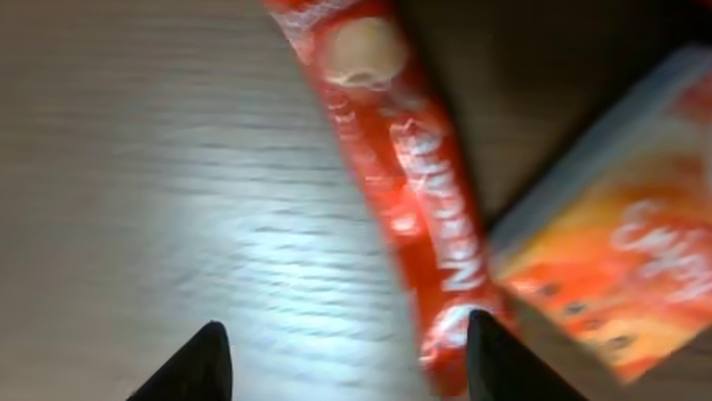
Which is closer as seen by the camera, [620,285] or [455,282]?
[620,285]

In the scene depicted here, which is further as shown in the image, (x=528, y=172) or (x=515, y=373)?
(x=528, y=172)

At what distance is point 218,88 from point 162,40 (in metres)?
0.020

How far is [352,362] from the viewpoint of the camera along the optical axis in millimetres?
180

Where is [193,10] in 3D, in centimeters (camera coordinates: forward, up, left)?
(13.7, 5.2, 4.5)

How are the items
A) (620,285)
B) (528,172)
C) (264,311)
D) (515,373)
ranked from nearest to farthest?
(515,373) → (620,285) → (528,172) → (264,311)

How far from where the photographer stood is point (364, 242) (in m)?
0.161

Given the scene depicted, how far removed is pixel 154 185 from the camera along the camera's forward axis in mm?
159

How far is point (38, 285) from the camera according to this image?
17.7 centimetres

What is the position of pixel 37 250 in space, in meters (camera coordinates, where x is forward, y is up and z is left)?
(0.172, -0.017, 0.109)

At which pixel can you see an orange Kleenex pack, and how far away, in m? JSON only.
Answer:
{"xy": [674, 252], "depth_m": 0.123}

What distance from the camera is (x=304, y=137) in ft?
0.489

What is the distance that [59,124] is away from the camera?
6.02 inches

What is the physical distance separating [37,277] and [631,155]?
186 mm

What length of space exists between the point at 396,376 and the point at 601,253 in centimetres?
8.6

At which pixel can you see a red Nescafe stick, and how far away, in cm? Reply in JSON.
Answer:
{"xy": [380, 93], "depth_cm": 12.9}

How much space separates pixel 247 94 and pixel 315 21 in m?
0.034

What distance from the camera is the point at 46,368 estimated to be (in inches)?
7.55

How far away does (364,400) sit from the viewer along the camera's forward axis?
0.186 metres
